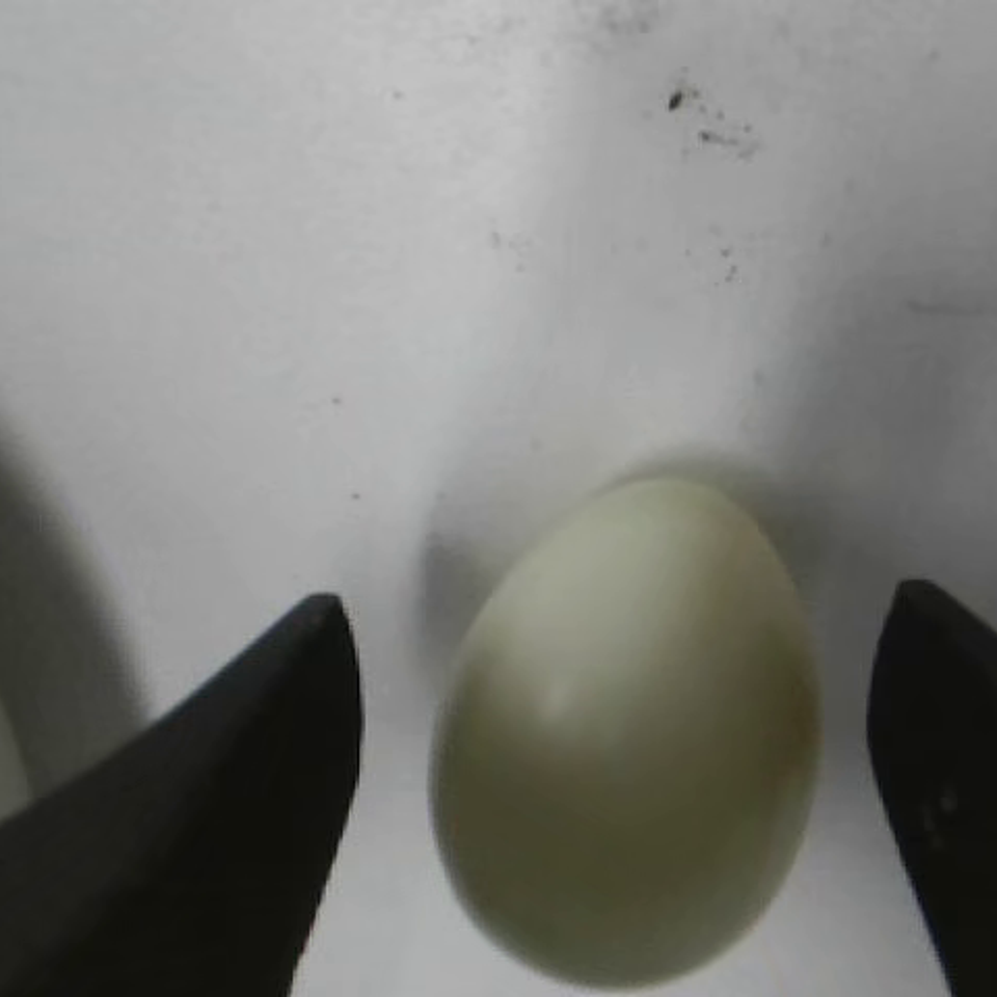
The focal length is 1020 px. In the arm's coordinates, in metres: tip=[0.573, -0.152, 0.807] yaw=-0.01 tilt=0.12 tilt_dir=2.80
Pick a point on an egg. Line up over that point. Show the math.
Egg: pixel (626, 725)
Going straight down, the gripper lands at: (620, 674)
Gap right in the image ≈ 0.002 m
Gap up in the image ≈ 0.003 m
Image right, in the arm's axes = (cos(yaw), sin(yaw)) = (cos(-0.01), sin(-0.01)) = (1.000, -0.010)
Image up, in the arm's axes = (-sin(yaw), cos(yaw)) = (0.010, 1.000)
Move = gap right × image right + gap up × image up = 0.002 × (1.000, -0.010) + 0.003 × (0.010, 1.000) = (0.002, 0.003) m
Target = tip + move = (0.573, -0.152) + (0.002, 0.003) = (0.575, -0.149) m
Distance to move = √(0.002² + 0.003²) = 0.004 m
Lined up before the move (within 0.02 m)? 0.004 < 0.02, so yes
